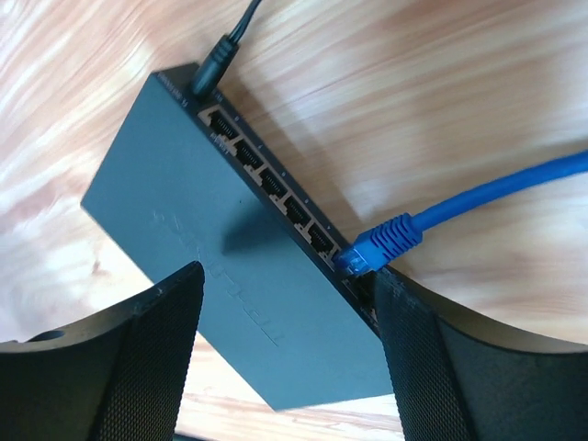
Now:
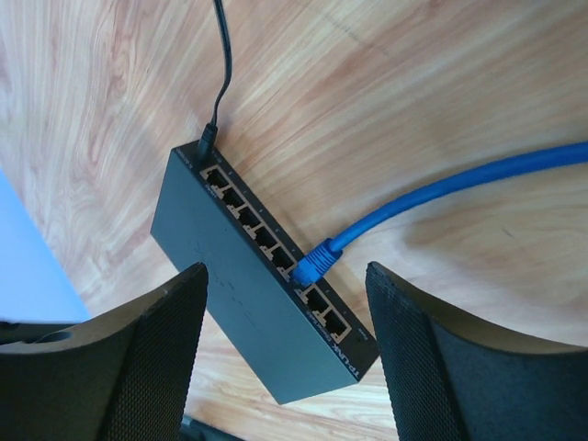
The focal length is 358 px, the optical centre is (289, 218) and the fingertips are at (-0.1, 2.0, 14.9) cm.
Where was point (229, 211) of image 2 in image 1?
[247, 174]
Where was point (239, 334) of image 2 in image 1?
[225, 332]
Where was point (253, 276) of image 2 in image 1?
[274, 263]
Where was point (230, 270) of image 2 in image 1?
[230, 256]
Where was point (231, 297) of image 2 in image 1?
[226, 290]
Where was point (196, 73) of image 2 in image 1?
out of view
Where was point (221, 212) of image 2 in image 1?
[238, 176]
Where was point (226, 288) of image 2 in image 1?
[220, 280]
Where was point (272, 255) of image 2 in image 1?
[310, 236]
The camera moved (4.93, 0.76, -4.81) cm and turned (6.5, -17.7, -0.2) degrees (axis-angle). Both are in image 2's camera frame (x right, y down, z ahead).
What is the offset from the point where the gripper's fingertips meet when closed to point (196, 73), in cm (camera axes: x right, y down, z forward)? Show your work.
Same point in image 1: out of view, so can't triangulate
Estimated depth ≈ 19.5 cm
Right of the camera ≈ -5.2 cm
Down from the camera ≈ -8.0 cm
From the fingertips = (right, down, depth) - fingertips = (-5.2, -8.0, 19.5) - (-0.1, 2.0, 14.9) = (-5.1, -10.0, 4.6) cm
Is that point where the fingertips would close? no
